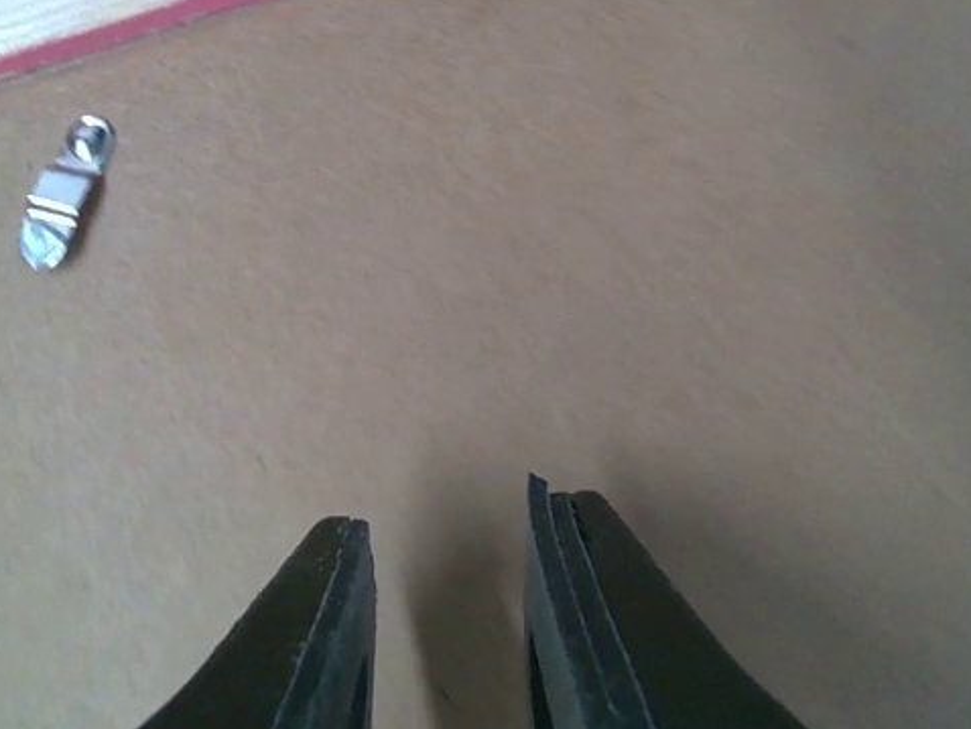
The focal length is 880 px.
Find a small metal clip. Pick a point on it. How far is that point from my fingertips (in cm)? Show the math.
Where the fingertips would meet: pixel (448, 565), depth ≈ 9.5 cm
Small metal clip: pixel (57, 202), depth ≈ 12.7 cm
Forward = object depth - fingertip depth = 12.7 - 9.5 = 3.2 cm
Right of the fingertips ≈ -5.6 cm
Down from the fingertips ≈ -4.2 cm
Distance = √(forward² + right² + down²) = √(3.2² + (-5.6)² + (-4.2)²) = 7.7 cm
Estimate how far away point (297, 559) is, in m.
0.079
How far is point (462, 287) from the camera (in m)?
0.118
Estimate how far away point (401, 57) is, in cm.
12.8
